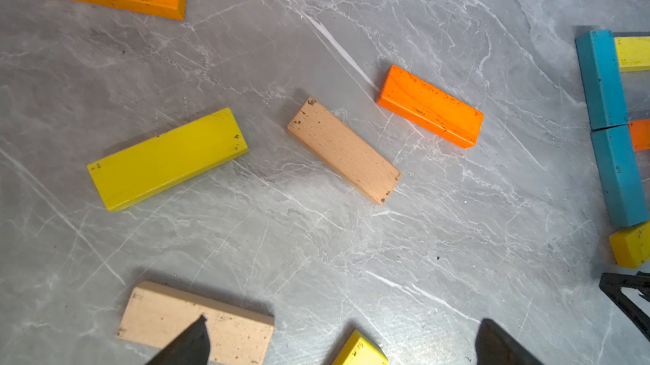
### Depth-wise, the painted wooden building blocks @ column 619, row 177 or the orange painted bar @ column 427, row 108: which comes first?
orange painted bar

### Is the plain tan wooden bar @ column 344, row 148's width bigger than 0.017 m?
yep

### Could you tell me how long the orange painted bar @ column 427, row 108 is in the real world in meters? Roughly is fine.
0.09

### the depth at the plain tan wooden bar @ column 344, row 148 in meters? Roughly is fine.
0.20

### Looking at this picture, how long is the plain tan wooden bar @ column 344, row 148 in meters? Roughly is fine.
0.09

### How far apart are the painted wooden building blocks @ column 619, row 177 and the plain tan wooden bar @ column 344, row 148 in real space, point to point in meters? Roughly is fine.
0.27

